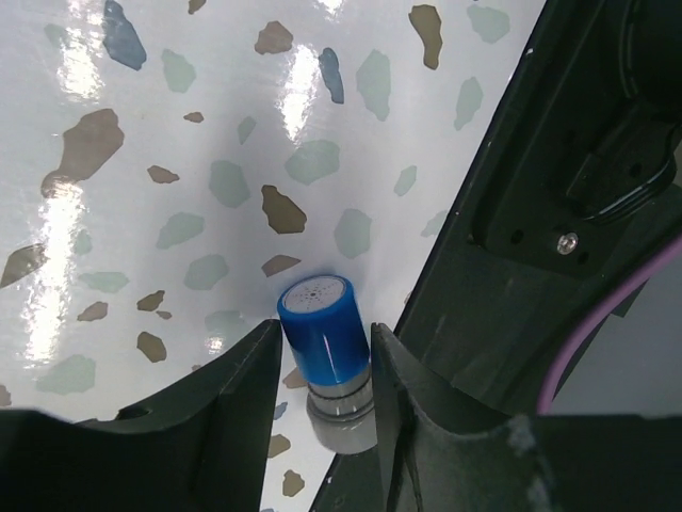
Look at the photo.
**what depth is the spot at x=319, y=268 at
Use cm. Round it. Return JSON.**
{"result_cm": 16}

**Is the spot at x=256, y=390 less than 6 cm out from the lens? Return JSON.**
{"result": false}

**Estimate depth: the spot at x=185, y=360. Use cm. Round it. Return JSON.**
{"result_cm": 16}

